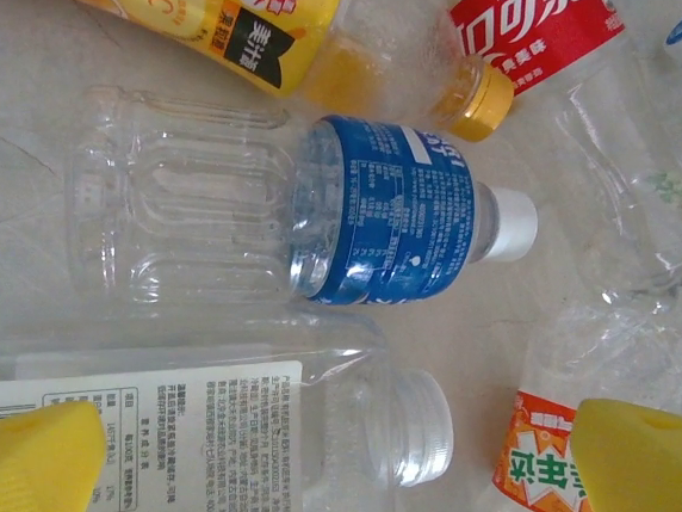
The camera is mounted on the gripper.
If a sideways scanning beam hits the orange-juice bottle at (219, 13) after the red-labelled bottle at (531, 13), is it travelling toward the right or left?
Left
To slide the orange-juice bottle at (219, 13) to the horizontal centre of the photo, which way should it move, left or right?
Right
